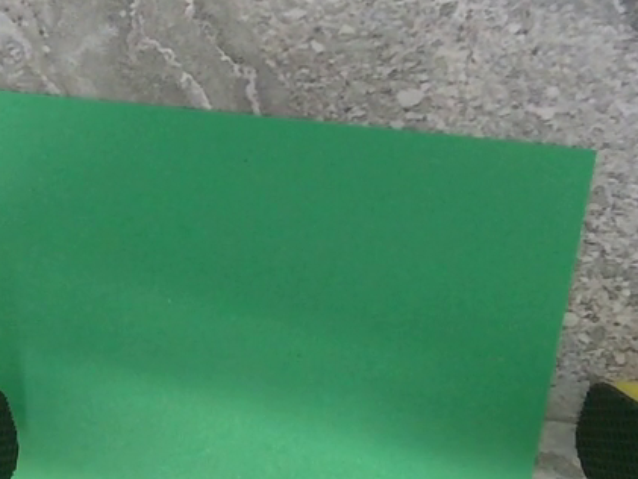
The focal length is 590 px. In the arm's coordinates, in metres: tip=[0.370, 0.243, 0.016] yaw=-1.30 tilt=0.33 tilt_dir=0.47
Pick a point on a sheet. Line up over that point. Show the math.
Sheet: pixel (184, 250)
Spot straight below the gripper: (299, 407)
Offset right in the picture ~ -0.018 m
Offset up in the picture ~ 0.027 m
Picture right, in the arm's axes = (cos(yaw), sin(yaw)) = (cos(-1.30), sin(-1.30)) = (0.267, -0.964)
Picture up, in the arm's axes = (-sin(yaw), cos(yaw)) = (0.964, 0.267)
Move = offset right * picture right + offset up * picture up = -0.018 * (0.267, -0.964) + 0.027 * (0.964, 0.267) = (0.021, 0.025) m
New position = tip + move = (0.370, 0.243) + (0.021, 0.025) = (0.391, 0.268) m
Length of the move = sqrt(0.021**2 + 0.025**2) = 0.033 m
Lined up to begin with (within 0.02 m)? 0.033 >= 0.02, so no
